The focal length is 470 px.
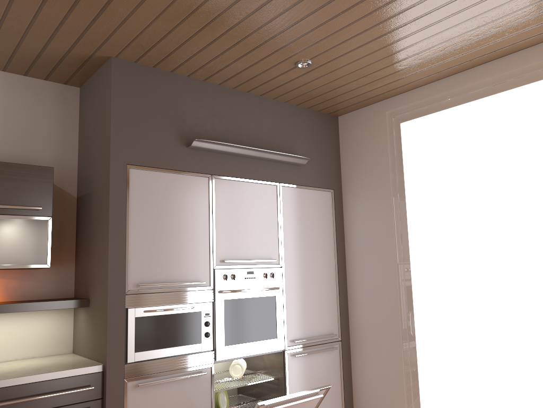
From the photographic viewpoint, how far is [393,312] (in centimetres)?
353

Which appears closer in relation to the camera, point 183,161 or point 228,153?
point 183,161

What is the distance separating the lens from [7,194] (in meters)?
2.64

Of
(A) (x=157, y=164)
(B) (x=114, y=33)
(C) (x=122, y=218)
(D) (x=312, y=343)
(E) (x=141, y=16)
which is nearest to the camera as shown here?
(E) (x=141, y=16)

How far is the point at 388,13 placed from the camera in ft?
8.04

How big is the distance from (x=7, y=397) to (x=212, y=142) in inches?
70.9

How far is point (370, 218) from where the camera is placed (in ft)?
12.3

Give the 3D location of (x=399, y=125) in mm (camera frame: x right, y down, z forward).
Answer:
(986, -606, 3620)

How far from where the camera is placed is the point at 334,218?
3.91 m

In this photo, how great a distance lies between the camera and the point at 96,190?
2898 millimetres

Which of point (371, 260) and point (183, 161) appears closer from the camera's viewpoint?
point (183, 161)

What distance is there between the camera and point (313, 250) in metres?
3.72

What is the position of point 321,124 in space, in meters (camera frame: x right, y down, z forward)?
(0.42, -0.67, 3.95)

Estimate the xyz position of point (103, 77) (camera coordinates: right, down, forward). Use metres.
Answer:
(-1.05, -0.79, 2.93)

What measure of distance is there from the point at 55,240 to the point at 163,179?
0.83 metres

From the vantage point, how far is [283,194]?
11.8 ft

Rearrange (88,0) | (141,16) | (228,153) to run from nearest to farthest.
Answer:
(88,0), (141,16), (228,153)

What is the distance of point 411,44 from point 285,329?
82.3 inches

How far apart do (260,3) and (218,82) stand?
1.01 meters

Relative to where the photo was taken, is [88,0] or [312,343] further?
[312,343]

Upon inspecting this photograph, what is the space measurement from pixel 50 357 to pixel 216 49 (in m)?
2.13

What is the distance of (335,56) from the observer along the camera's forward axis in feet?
9.60

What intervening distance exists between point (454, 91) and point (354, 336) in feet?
6.62
